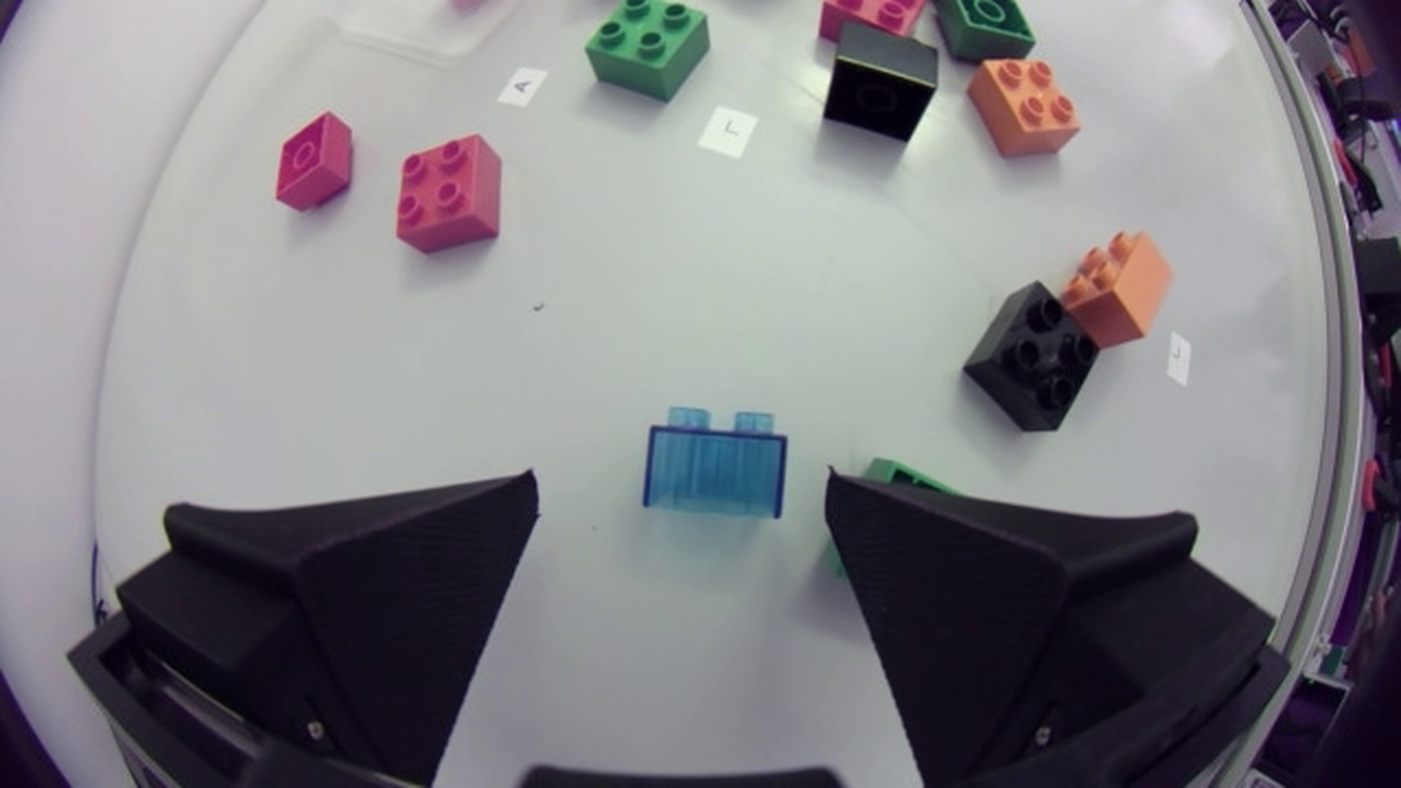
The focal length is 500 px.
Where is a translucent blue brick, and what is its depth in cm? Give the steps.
Pixel: (716, 465)
Edge pixels: (646, 457), (785, 467)
Apparent size = √((785 − 646)² + (467 − 457)²) = 139 px
True size ≈ 3.1 cm
Depth = focal length × true size / apparent size = 500 × 3.1 / 139 = 11.2 cm
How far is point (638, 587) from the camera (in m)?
0.14
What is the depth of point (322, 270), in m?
0.17
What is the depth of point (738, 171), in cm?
15.1
